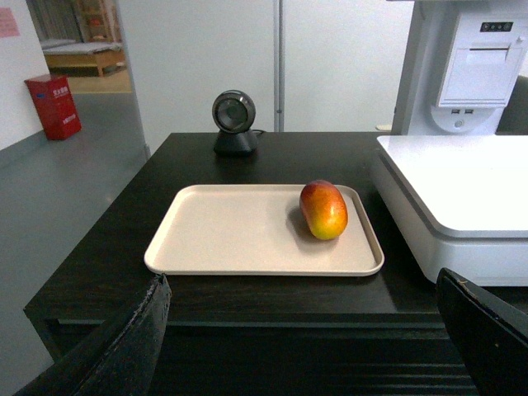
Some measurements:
1. Is the mango located at x=323, y=210's width under 0.03 m? Reply YES or NO.
NO
